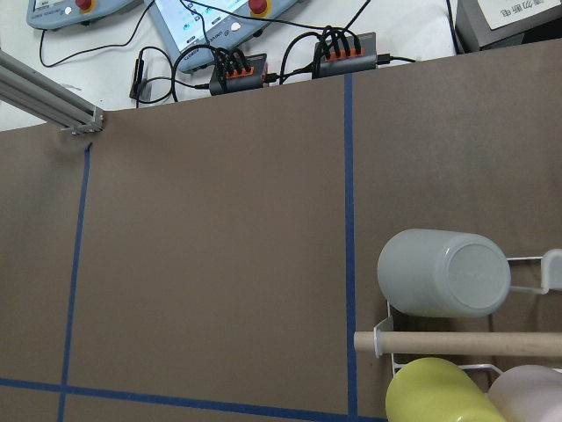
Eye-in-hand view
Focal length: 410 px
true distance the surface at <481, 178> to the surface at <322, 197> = 0.173 m
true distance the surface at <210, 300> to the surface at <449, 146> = 0.334 m
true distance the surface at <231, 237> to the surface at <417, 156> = 0.243 m
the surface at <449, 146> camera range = 0.449 m
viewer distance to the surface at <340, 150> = 0.489 m
